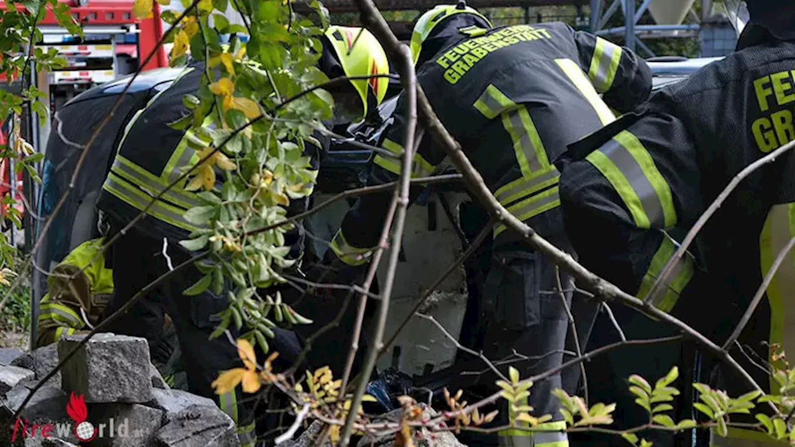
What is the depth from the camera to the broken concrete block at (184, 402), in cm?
609.8
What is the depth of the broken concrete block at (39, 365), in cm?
718.4
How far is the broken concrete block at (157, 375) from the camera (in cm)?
630.5
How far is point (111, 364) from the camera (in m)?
5.82
